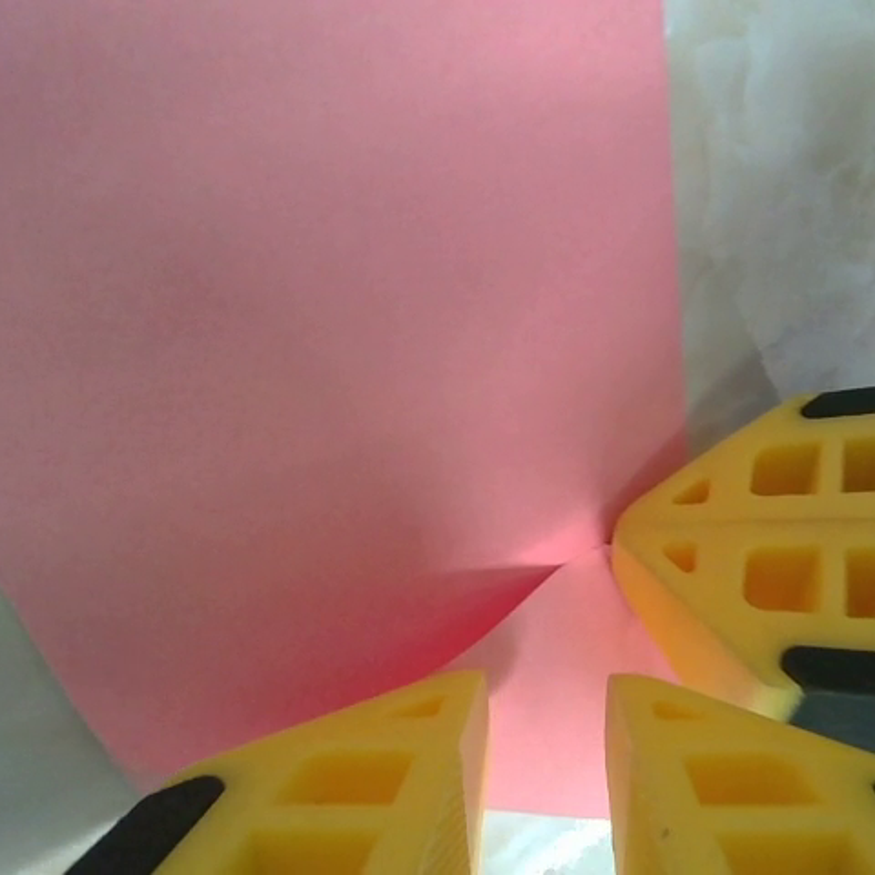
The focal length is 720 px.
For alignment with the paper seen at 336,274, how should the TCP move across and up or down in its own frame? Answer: It's 2.4 centimetres to the left and 5.4 centimetres up in the gripper's frame.
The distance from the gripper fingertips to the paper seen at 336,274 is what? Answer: About 6.0 centimetres from the paper seen at 336,274.
